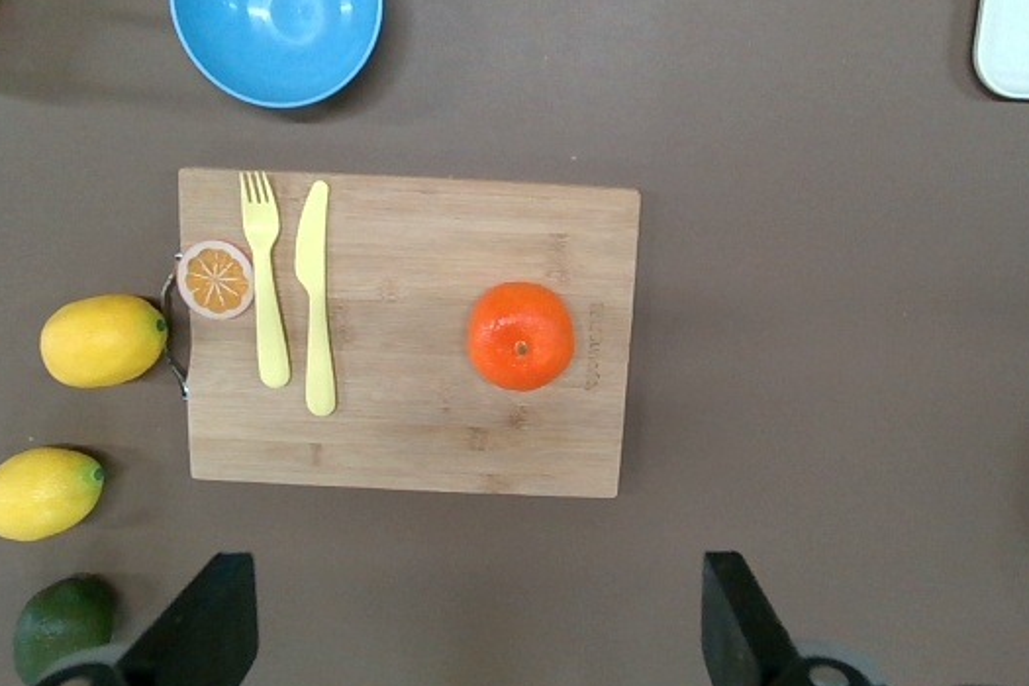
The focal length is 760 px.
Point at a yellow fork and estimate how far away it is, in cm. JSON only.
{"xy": [259, 210], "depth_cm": 53.7}
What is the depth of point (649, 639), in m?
0.624
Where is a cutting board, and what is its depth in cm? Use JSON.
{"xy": [416, 245], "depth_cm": 54.7}
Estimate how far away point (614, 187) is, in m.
0.553
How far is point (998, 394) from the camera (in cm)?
58.7
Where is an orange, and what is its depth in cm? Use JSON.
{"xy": [520, 334], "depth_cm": 49.9}
